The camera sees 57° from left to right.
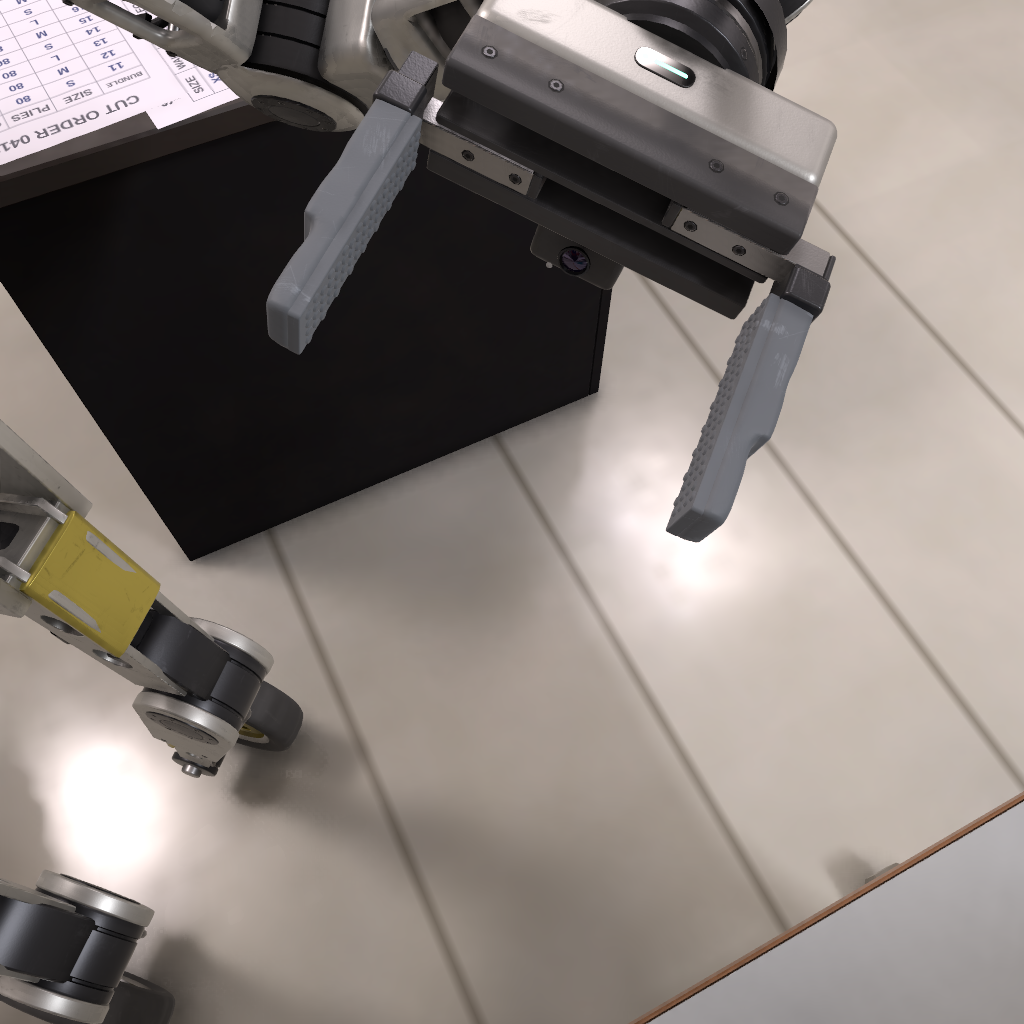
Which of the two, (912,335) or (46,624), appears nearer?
(46,624)

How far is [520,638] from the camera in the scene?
142.0 cm

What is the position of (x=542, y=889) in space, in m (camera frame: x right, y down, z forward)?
(0.040, 0.498, 1.250)

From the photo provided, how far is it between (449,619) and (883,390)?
2.797 feet

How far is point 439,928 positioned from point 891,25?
6.858 ft

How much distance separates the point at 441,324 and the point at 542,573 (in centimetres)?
41.9

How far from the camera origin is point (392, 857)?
126.9cm

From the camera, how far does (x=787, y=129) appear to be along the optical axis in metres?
0.277

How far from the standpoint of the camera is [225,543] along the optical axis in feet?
4.864

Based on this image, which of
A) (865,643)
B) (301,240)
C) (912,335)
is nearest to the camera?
(301,240)

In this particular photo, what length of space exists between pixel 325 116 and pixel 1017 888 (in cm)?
59.3

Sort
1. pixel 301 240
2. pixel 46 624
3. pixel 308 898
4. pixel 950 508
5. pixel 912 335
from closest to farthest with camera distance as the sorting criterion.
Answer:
1. pixel 46 624
2. pixel 301 240
3. pixel 308 898
4. pixel 950 508
5. pixel 912 335

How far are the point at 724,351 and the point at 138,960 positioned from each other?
51.13 inches

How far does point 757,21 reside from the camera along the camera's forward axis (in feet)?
0.943

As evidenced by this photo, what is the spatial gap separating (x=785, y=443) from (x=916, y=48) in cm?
112.3

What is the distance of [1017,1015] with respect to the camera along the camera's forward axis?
517 mm

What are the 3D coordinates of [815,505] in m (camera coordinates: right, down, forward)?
(0.490, -0.010, 1.531)

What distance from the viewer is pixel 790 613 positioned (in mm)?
1440

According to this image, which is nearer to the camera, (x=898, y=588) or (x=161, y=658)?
(x=161, y=658)

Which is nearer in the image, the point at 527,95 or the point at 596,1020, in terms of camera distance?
the point at 527,95

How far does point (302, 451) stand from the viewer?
4.532 ft

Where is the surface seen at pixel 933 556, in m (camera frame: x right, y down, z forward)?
(0.661, 0.070, 1.487)

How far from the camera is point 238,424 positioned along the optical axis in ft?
4.155
